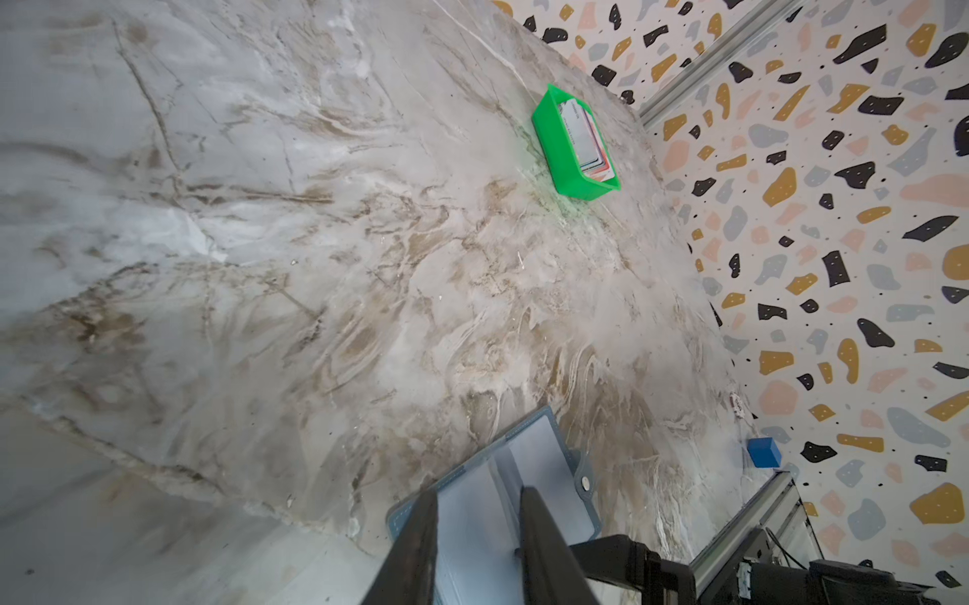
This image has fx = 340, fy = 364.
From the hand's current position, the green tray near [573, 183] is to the right.
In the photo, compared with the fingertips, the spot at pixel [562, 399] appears higher.
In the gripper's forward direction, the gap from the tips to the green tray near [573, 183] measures 37.2 cm.
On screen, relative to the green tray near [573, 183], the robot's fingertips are lower.
